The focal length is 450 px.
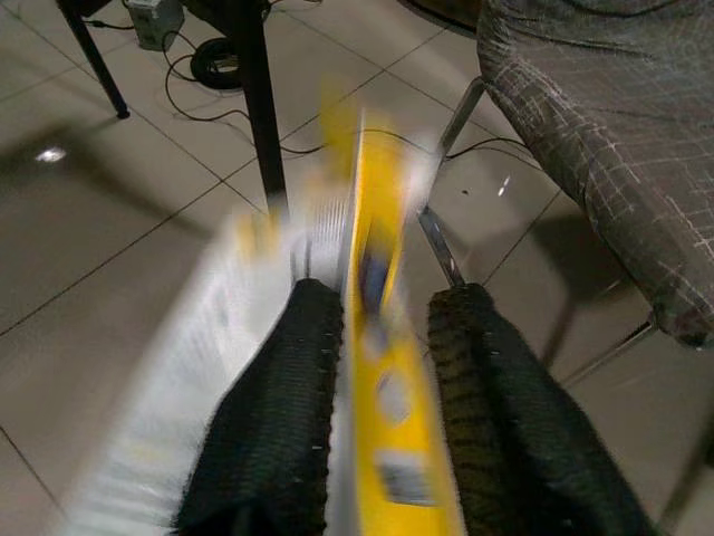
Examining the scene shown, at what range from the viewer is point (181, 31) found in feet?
3.939

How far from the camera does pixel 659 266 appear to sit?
1.328 ft

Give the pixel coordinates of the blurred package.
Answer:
[375,257]

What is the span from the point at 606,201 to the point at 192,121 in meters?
0.900

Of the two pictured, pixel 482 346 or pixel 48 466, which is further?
pixel 48 466

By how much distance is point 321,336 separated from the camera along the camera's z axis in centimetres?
7.6

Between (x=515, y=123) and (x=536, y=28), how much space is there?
125 mm

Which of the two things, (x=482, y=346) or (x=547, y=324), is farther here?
(x=547, y=324)

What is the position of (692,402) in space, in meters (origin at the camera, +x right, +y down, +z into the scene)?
(0.576, 0.239, 0.771)

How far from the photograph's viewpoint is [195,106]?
3.483 ft

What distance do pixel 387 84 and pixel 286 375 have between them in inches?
45.27

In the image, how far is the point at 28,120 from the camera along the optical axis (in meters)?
1.017

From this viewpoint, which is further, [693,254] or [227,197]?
[227,197]

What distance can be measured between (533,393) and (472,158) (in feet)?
3.283

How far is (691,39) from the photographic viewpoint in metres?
0.584

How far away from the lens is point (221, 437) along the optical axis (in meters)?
0.061

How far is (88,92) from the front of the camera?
107.3 cm

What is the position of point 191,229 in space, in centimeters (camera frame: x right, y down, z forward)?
(-32.6, -6.7, 89.0)
